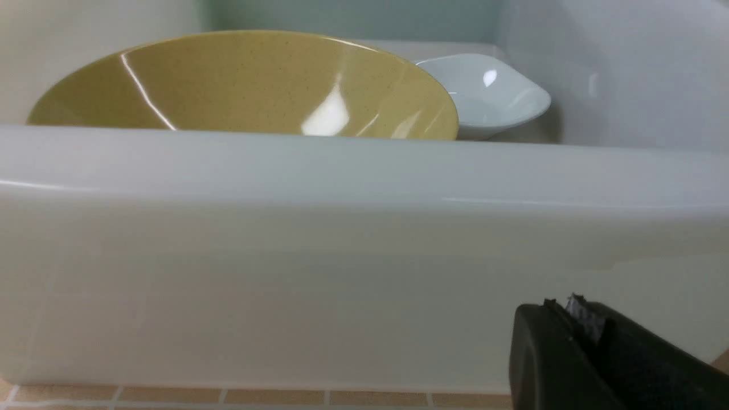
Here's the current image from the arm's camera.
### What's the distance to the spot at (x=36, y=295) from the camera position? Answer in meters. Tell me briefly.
The distance between the lens and the spot at (x=36, y=295) is 0.166 m.

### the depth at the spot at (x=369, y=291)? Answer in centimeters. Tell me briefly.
Along the camera's viewing axis, the spot at (x=369, y=291) is 16.0 cm out.

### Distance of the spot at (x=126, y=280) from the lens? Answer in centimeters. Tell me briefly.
Relative to the camera, the spot at (x=126, y=280) sits at a depth of 15.7 cm.

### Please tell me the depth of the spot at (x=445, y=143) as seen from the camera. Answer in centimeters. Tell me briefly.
From the viewpoint of this photo, the spot at (x=445, y=143) is 14.5 cm away.

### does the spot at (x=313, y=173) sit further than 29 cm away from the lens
no

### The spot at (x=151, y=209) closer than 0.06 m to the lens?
no

